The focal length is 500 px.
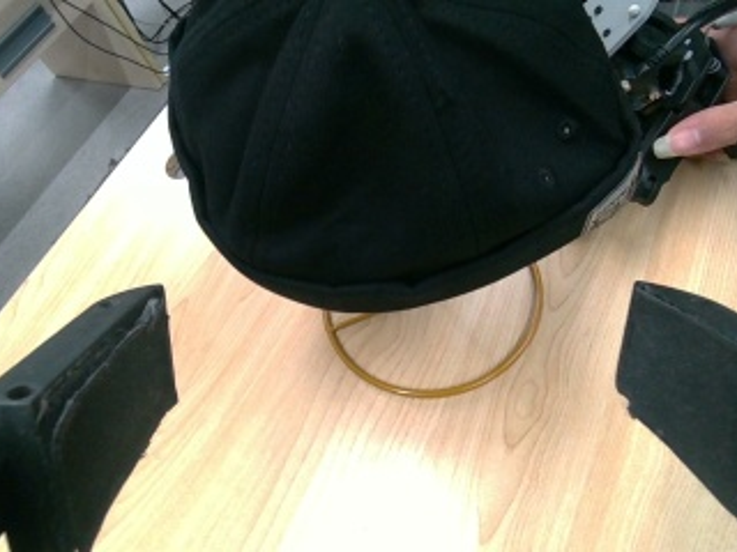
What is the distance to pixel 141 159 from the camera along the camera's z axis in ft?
1.723

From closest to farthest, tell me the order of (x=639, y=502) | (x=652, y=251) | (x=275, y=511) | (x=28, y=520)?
1. (x=28, y=520)
2. (x=639, y=502)
3. (x=275, y=511)
4. (x=652, y=251)

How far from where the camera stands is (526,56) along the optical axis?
0.170m

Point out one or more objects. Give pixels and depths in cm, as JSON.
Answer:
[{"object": "cap", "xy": [394, 139], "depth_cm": 17.0}]

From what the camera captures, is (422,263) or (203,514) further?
(203,514)

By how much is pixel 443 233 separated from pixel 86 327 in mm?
130

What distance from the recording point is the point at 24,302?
18.21 inches

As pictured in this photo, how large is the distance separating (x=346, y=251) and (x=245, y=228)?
40mm

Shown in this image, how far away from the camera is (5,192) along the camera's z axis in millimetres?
1539

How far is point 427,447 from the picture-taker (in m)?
0.317

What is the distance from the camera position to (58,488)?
5.9 cm

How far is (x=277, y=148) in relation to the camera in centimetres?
17.2

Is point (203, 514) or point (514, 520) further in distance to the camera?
point (203, 514)

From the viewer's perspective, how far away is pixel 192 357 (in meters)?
0.389

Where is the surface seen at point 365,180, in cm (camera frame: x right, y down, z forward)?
(-0.1, -3.4, 17.6)

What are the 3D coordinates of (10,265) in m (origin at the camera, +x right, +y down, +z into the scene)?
(-1.028, -0.030, 1.371)

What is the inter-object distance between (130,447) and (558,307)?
1.030ft

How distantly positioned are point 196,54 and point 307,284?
95 millimetres
